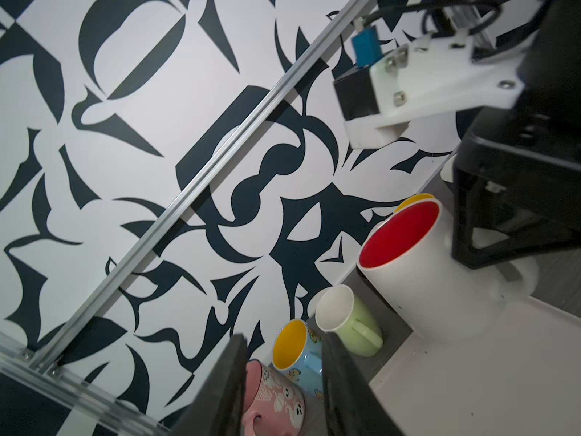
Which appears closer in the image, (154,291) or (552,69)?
(552,69)

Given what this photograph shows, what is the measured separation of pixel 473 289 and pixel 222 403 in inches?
6.91

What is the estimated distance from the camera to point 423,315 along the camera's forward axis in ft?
0.619

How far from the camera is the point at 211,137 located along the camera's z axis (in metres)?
0.520

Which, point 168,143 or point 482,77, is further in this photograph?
point 168,143

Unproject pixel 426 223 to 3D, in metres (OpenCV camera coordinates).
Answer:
(0.123, 0.004, 0.227)

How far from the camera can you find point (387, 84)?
0.134m

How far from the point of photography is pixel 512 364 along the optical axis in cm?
30.4

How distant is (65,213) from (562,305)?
804 millimetres

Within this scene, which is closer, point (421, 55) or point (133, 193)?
point (421, 55)

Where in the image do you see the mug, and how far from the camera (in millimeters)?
(415, 263), 173 millimeters

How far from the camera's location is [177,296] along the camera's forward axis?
22.46 inches

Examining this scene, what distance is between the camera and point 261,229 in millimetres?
592

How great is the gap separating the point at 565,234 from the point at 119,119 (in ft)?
2.018

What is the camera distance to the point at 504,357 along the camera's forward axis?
314 mm

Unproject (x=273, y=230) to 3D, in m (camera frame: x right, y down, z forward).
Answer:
(-0.042, 0.028, 0.600)

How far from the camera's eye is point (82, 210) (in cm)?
48.1

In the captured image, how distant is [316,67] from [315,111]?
3.51 inches
